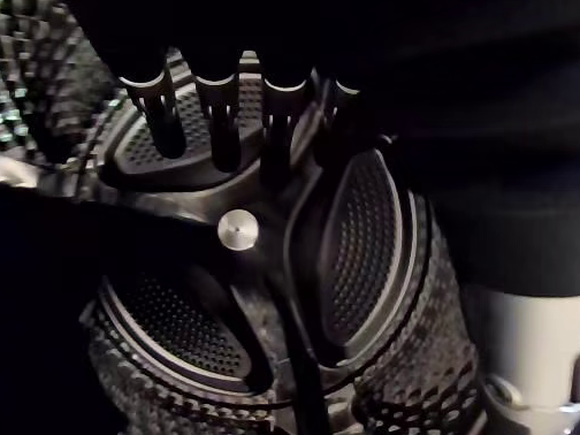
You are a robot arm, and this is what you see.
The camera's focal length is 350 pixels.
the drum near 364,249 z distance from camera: 0.485 meters
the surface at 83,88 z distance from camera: 0.493 meters
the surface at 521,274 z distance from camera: 0.092 meters
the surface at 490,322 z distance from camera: 0.108 meters
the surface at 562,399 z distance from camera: 0.110 meters
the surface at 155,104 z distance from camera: 0.136 meters
